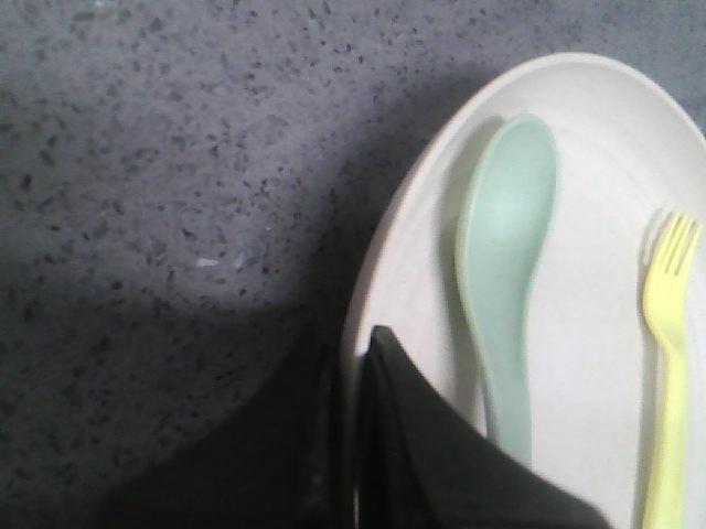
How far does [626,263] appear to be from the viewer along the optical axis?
0.214 metres

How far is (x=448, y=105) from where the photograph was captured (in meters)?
0.188

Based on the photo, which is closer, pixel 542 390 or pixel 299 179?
pixel 299 179

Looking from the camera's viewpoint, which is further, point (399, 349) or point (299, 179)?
point (299, 179)

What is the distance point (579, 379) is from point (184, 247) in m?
0.146

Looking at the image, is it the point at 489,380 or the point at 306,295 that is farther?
the point at 489,380

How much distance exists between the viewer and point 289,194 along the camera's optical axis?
5.60 inches

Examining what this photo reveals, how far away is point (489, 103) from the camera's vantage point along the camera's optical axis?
15.5cm

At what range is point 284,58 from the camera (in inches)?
5.69

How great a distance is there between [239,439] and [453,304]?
100mm

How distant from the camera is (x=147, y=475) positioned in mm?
64

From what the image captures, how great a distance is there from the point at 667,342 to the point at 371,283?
16.5 cm

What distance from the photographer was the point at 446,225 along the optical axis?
16.0cm

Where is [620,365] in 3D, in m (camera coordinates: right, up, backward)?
(0.102, -0.048, -0.209)

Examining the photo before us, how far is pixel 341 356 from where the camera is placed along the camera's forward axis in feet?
0.372

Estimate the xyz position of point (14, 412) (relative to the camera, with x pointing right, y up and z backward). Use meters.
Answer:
(-0.063, -0.032, -0.101)

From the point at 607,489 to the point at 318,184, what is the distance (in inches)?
6.09

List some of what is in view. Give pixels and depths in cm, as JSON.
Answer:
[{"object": "plate", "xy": [585, 276], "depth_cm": 19.9}]
